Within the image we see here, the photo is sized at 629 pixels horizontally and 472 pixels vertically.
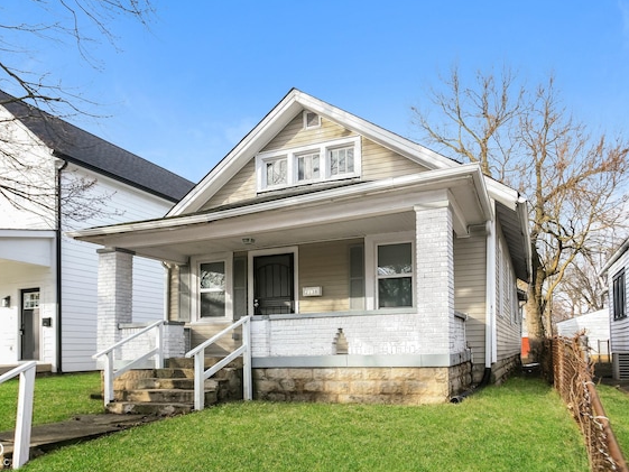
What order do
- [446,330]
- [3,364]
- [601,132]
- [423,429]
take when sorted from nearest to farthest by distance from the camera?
1. [423,429]
2. [446,330]
3. [3,364]
4. [601,132]

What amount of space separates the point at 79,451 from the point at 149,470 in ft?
4.01

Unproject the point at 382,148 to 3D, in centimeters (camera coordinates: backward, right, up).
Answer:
(-1119, 134, 172)

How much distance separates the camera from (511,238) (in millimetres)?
13944

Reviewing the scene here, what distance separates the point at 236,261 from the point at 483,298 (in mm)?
5135

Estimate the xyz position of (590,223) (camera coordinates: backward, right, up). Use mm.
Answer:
(-22486, 10873, 487)

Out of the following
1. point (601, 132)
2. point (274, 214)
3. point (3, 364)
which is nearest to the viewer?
point (274, 214)

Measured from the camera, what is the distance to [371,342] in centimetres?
845

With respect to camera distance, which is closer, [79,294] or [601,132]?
[79,294]

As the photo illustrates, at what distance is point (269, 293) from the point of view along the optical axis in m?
11.9

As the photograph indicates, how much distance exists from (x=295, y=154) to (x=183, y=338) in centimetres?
442

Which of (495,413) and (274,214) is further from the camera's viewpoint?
(274,214)

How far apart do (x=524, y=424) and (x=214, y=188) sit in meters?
8.32

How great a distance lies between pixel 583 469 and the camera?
463 centimetres

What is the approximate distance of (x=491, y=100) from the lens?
24.8 m

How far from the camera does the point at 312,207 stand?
8.90 m

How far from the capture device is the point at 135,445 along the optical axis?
238 inches

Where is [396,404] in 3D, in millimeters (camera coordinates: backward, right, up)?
(-8011, 1150, -2365)

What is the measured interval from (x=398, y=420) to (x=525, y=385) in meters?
5.45

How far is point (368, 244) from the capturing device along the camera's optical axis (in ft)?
35.7

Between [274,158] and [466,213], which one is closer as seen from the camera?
[466,213]

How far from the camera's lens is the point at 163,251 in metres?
11.9

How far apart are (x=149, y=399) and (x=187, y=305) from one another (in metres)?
4.35
